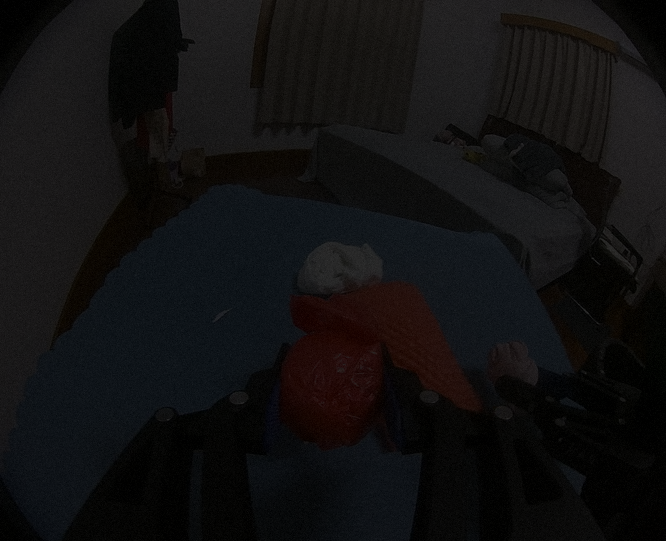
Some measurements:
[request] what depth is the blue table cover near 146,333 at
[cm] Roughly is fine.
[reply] 19 cm
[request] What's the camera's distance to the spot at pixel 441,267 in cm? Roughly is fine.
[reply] 32 cm
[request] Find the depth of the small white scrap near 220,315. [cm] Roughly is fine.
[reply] 22 cm
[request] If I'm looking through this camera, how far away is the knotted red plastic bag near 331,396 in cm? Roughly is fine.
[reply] 9 cm
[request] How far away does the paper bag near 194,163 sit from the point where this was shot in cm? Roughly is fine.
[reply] 176 cm
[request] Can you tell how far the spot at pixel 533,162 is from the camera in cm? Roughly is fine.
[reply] 114 cm
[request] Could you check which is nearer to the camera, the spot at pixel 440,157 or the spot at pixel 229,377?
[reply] The spot at pixel 229,377
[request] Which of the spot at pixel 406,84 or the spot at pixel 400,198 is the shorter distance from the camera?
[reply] The spot at pixel 400,198
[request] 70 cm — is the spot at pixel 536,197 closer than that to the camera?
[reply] No
